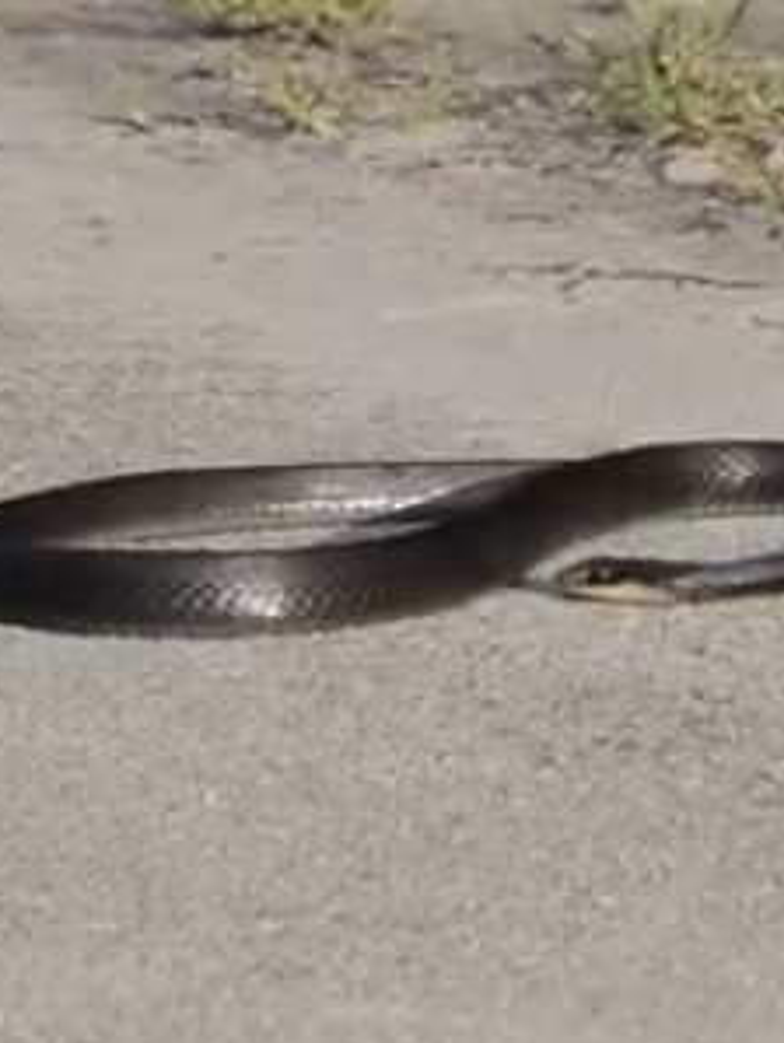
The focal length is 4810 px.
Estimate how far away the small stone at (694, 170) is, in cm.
833.6
